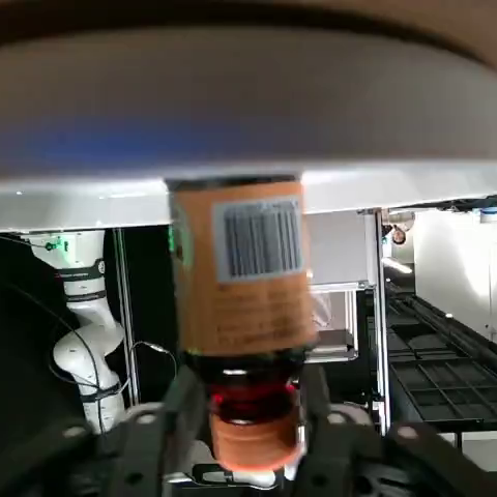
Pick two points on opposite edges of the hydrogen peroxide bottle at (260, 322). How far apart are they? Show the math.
Real size ~ 4.0 cm
Edge pixels: (180, 330), (311, 318)
Size in pixels = sqrt((311 - 180)**2 + (330 - 318)**2) = 132 px
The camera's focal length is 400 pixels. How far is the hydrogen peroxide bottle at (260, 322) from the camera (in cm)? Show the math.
Distance from the camera = focal length * real size / size in pixels = 400 * 4.0 / 132 = 12.1 cm
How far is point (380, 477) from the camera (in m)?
0.097
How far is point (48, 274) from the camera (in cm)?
115.2
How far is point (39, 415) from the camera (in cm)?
115.3
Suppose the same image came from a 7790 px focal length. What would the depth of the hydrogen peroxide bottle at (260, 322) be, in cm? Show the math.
Distance from the camera = focal length * real size / size in pixels = 7790 * 4.0 / 132 = 236.1 cm
